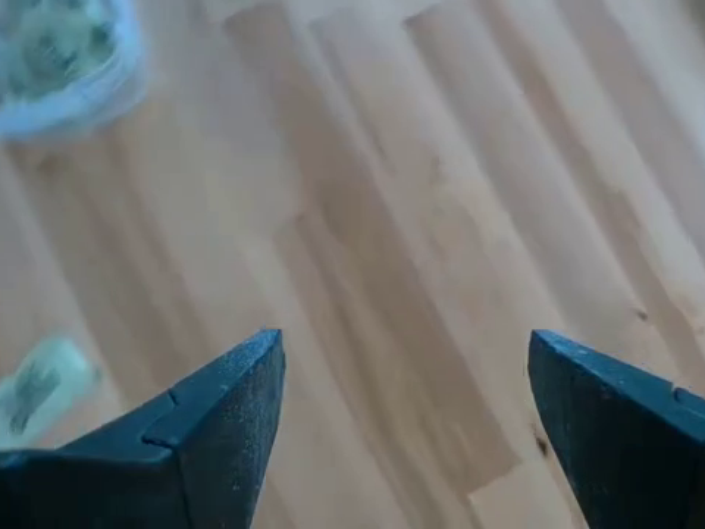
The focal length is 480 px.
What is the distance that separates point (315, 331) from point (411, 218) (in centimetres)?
7.9

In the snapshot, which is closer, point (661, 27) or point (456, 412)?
point (456, 412)

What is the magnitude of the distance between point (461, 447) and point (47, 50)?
0.291 meters

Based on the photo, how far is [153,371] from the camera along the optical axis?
0.797 ft

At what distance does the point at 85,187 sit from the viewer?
0.253 metres

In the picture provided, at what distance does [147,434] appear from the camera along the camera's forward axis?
6.2 cm

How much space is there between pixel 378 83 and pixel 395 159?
0.147 feet

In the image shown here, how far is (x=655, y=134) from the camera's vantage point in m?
0.266

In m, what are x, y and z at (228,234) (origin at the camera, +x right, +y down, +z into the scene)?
(-0.065, -0.016, 0.252)

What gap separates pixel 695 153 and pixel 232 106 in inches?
10.34

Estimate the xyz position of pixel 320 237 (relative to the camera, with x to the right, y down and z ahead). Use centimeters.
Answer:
(-1.6, -1.4, 25.4)

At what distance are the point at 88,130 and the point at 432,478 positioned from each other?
0.256 meters

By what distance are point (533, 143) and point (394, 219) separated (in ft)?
0.297

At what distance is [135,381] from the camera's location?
0.795 feet

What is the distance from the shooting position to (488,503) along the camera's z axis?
24.0 cm

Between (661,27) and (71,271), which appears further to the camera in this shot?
(661,27)

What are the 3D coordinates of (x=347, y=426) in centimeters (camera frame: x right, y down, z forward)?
(-0.2, 8.3, 24.3)

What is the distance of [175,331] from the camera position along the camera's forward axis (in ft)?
0.806

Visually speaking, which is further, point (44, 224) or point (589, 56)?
point (589, 56)

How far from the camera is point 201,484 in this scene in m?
0.066

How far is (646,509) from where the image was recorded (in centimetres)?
6.8
